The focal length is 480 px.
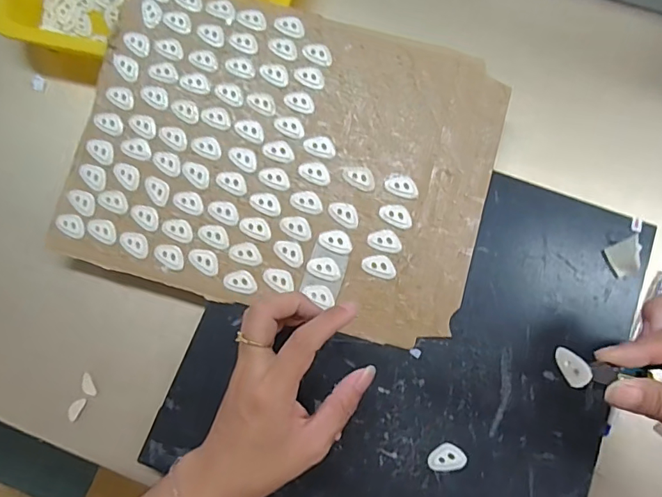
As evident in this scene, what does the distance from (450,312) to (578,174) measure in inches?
6.85

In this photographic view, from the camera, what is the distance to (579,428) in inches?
13.36

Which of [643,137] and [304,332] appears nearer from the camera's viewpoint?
[304,332]

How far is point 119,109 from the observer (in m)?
0.387

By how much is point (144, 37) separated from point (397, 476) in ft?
1.295

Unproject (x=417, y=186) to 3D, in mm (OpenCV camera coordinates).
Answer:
(67, -48, 367)

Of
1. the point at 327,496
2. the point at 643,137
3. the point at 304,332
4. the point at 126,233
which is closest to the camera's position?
the point at 304,332

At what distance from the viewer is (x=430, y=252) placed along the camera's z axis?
36.0 centimetres

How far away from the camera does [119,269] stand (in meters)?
0.373

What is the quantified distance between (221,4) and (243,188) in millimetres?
156

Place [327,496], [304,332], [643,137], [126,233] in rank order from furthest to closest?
[643,137]
[126,233]
[327,496]
[304,332]

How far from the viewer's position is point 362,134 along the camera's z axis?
0.376 metres

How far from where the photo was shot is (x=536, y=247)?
1.201ft

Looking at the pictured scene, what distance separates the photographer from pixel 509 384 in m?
0.348

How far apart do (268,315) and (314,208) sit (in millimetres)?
103

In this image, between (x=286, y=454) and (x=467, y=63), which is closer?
(x=286, y=454)

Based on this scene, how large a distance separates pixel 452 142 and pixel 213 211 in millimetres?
194

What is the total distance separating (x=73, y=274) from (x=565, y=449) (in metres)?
0.404

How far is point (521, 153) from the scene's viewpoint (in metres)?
0.414

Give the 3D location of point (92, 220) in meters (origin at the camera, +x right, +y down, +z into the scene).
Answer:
(-0.189, -0.022, 0.381)

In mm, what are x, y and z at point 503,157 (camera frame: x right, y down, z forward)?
(148, -79, 408)

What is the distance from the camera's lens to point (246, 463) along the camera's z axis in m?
0.290
